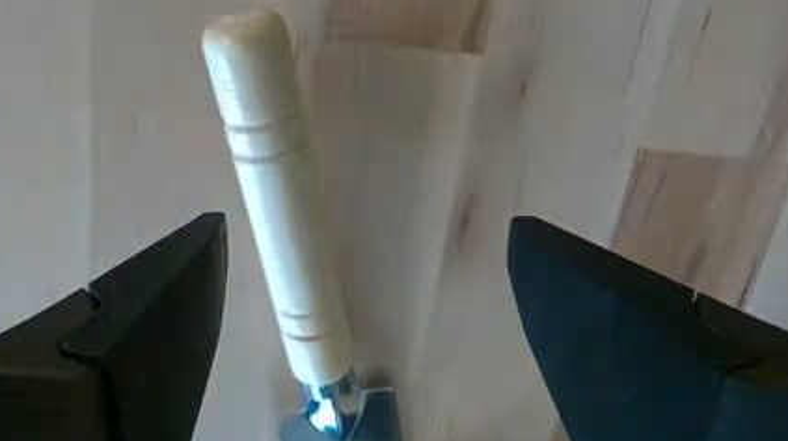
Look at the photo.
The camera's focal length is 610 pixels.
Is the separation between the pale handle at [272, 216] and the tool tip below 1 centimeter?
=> No.
